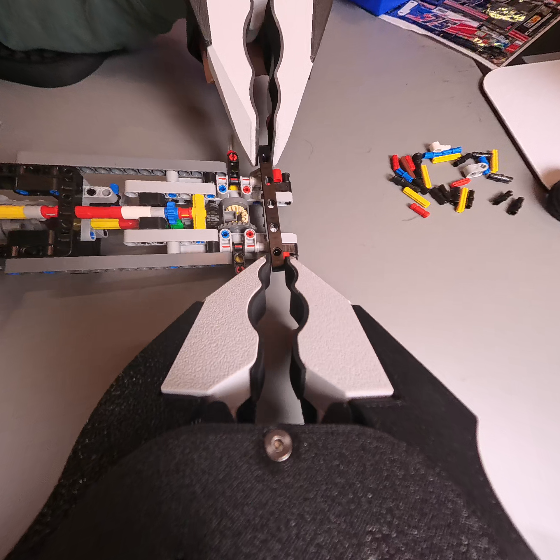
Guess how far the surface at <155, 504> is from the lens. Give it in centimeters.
4.2

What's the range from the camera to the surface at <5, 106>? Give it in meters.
0.261

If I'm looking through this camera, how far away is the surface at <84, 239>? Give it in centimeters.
14.3

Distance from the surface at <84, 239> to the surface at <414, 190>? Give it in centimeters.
24.0

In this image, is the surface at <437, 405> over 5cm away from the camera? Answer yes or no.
yes

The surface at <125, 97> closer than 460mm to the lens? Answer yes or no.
yes

